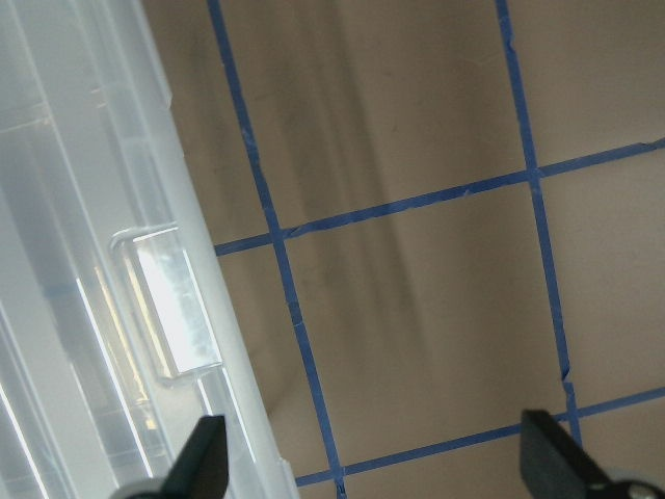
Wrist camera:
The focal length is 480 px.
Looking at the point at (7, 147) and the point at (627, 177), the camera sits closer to the point at (7, 147).
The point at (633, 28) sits 0.417 m from the camera.
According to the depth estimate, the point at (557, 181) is 0.435 m from the camera.
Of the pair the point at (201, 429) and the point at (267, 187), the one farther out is the point at (267, 187).
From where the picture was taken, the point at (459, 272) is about 0.444 m away.
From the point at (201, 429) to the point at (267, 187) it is 0.308 m.
